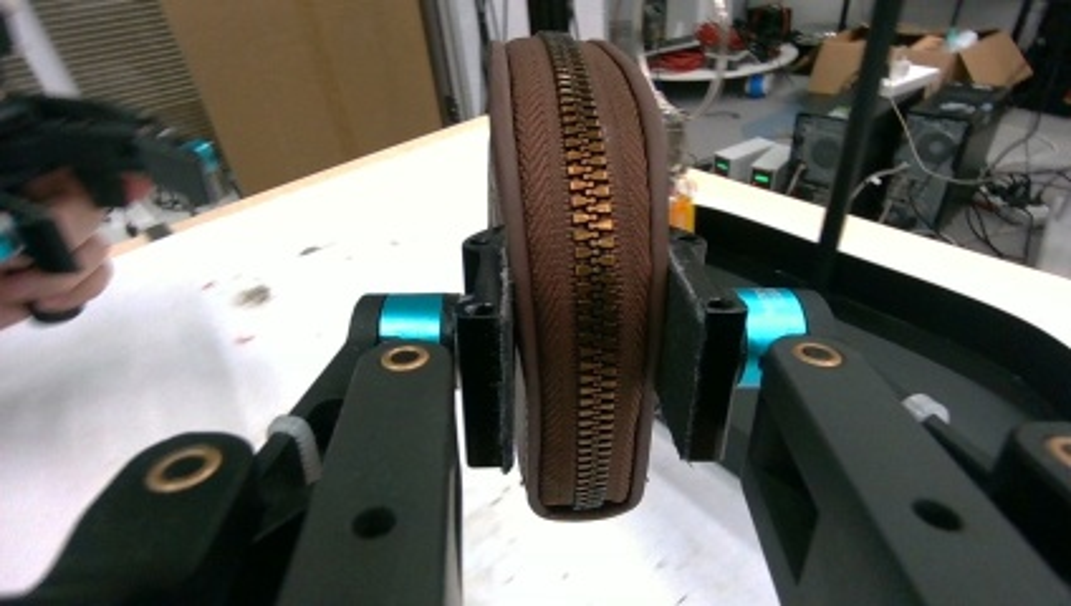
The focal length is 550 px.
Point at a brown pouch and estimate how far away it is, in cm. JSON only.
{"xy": [577, 132], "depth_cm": 9.6}
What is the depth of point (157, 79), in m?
2.109
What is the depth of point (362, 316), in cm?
9.1
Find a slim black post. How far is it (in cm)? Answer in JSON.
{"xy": [872, 56], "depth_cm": 24.7}
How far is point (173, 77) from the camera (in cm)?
212.7
